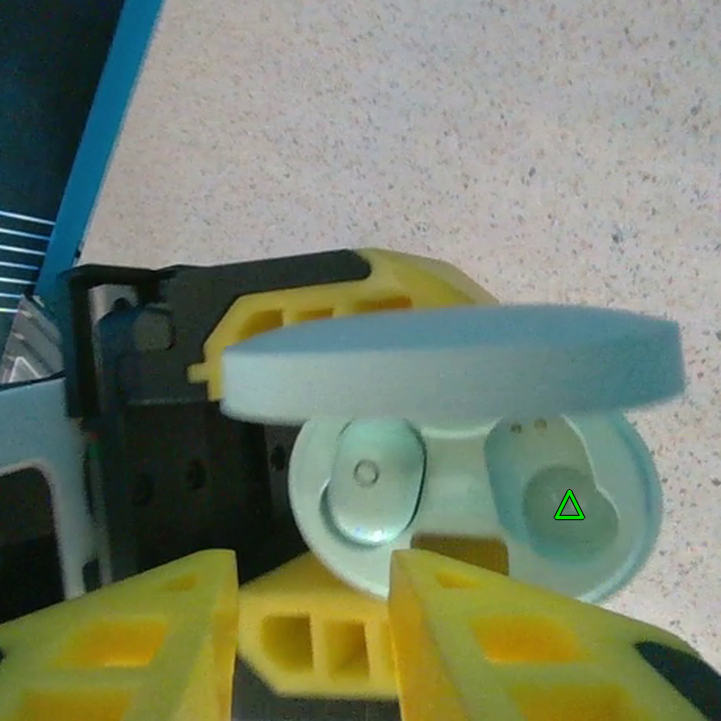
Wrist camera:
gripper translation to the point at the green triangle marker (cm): 4.0 to the right, 0.8 up and 0.8 forward
